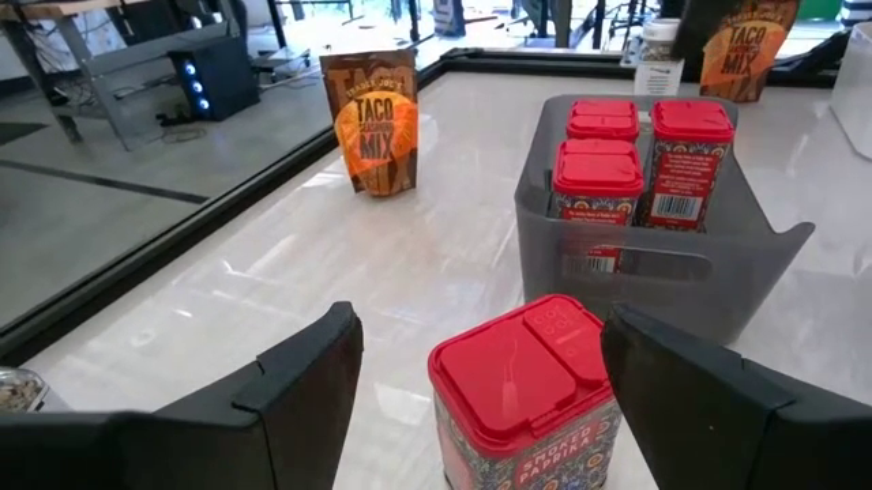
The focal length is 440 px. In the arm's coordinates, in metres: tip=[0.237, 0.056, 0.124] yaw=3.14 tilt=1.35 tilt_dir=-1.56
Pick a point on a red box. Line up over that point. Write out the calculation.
Red box: pixel (529, 388)
Where the gripper would land: (484, 419)
Error right in the picture ≈ 0.014 m
Error up in the picture ≈ 0.009 m
Picture right, in the arm's axes = (cos(yaw), sin(yaw)) = (cos(3.14), sin(3.14)) = (-1.000, 0.002)
Picture up, in the arm's axes = (-sin(yaw), cos(yaw)) = (-0.002, -1.000)
Move = error right * picture right + error up * picture up = 0.014 * (-1.000, 0.002) + 0.009 * (-0.002, -1.000) = (-0.014, -0.009) m
Target = tip + move = (0.237, 0.056) + (-0.014, -0.009) = (0.223, 0.047) m
Distance to move = sqrt((-0.014)^2 + (-0.009)^2) = 0.017 m
Lined up before moving (within 0.02 m)? 0.017 < 0.02, so yes
